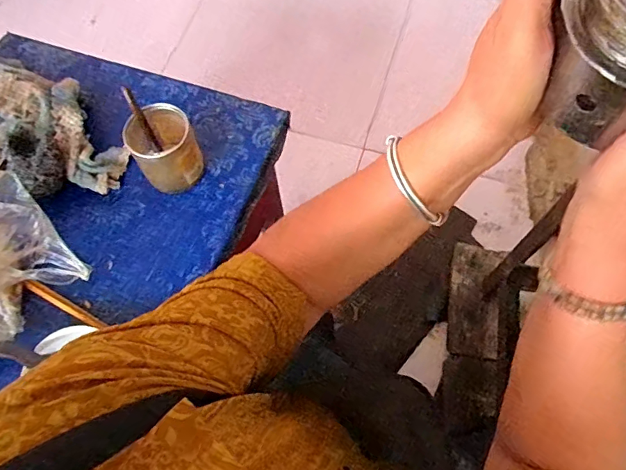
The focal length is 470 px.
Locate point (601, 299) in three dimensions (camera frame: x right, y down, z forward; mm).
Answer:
(173, 39, 285)

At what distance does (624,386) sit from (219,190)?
509 millimetres

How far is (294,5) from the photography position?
1423 millimetres

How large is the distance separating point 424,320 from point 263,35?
3.082 ft

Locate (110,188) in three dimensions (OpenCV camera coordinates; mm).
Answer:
(-277, -64, 650)

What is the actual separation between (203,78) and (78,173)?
0.805 metres

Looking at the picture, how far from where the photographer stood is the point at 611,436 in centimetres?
31.9

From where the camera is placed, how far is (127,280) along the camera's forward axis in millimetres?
603

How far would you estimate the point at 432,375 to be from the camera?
94.3 centimetres

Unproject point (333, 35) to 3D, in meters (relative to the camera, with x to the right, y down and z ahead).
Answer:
(0.058, -0.576, 1.383)

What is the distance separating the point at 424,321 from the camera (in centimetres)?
100.5

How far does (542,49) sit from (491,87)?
0.033 metres

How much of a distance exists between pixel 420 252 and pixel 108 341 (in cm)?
86.3

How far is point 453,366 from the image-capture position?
3.096 ft

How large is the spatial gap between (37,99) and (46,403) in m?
0.562

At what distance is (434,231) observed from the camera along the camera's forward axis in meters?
1.071

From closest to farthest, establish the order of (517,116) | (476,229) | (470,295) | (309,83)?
(517,116), (470,295), (476,229), (309,83)

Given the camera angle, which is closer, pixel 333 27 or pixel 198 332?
pixel 198 332

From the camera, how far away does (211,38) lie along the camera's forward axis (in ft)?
4.568

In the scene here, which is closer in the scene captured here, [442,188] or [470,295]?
[442,188]

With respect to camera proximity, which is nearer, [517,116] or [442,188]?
[517,116]

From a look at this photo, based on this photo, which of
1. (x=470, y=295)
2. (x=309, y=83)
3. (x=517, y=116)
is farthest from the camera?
(x=309, y=83)

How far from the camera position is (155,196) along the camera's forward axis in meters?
0.651
